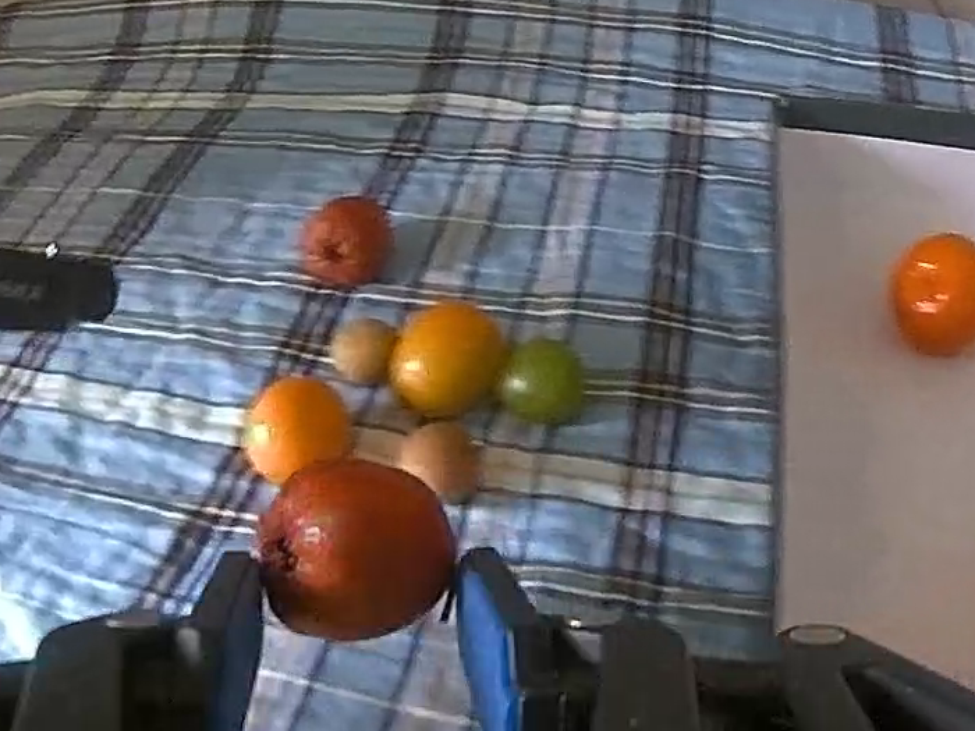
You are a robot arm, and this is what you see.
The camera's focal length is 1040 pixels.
Could you tell me the width of the small red fruit?
(A) 3.6 cm (B) 0.5 cm (C) 1.8 cm (D) 0.9 cm
Answer:
A
Say the depth of the dark-walled tray.
(A) 57.9 cm (B) 36.0 cm (C) 149.3 cm (D) 92.9 cm
Answer:
B
Let me know the depth of the small red fruit.
(A) 38.1 cm (B) 22.2 cm
Answer:
A
